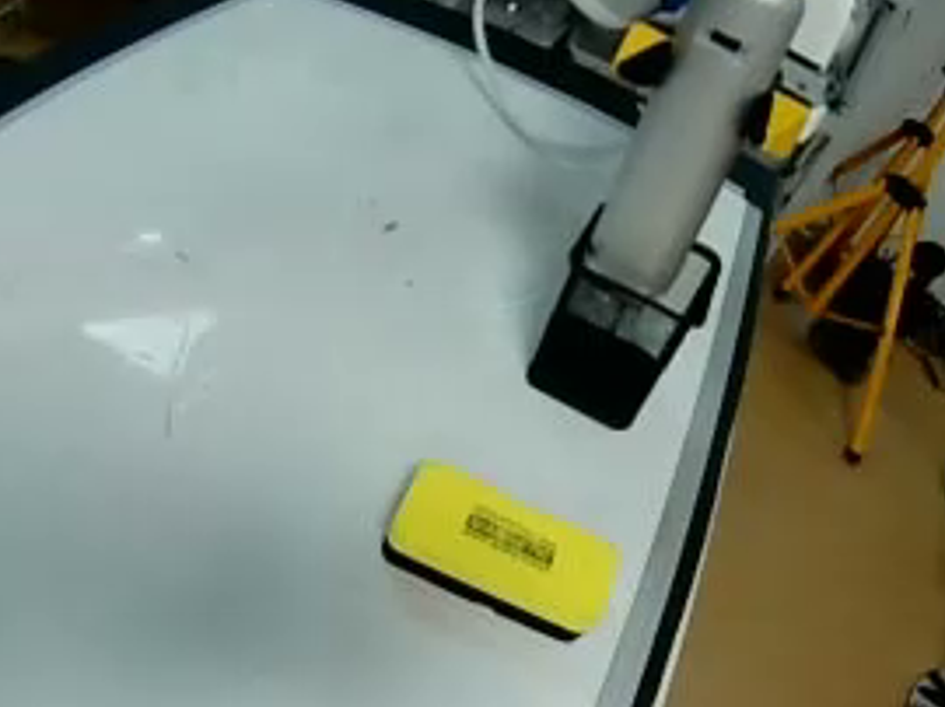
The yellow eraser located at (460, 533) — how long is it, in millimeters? 111 millimeters
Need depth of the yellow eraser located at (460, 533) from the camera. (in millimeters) 348 millimeters
